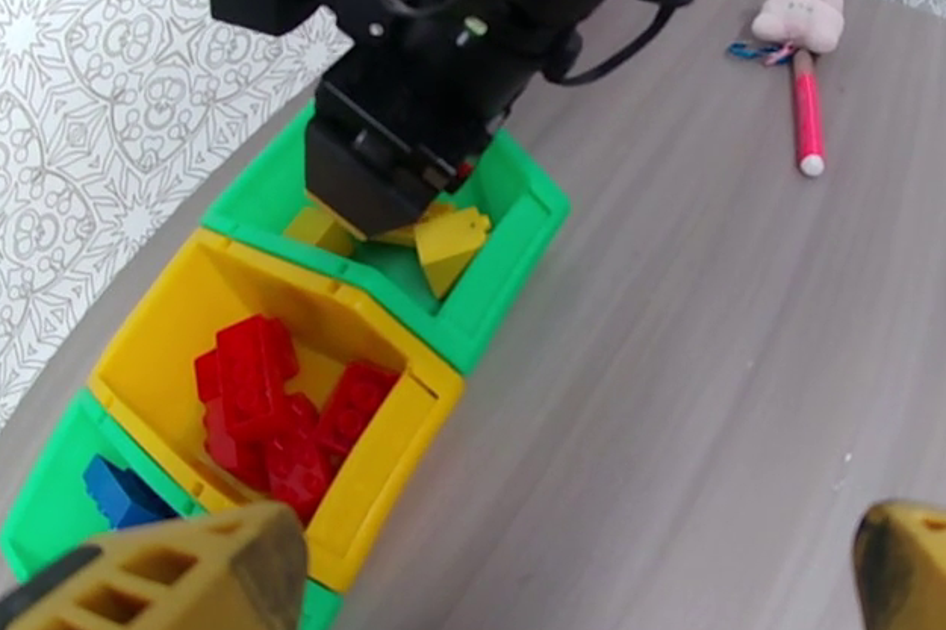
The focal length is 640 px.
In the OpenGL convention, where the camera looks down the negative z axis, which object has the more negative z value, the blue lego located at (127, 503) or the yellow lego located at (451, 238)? The yellow lego.
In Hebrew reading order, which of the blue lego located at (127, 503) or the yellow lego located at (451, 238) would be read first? The yellow lego.
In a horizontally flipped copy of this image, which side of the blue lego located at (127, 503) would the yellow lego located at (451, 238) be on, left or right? Left.
